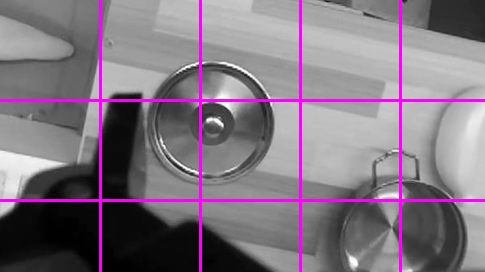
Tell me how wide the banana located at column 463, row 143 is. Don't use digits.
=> Thirty-seven millimetres.
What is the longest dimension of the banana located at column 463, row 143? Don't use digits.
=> Ninety millimetres.
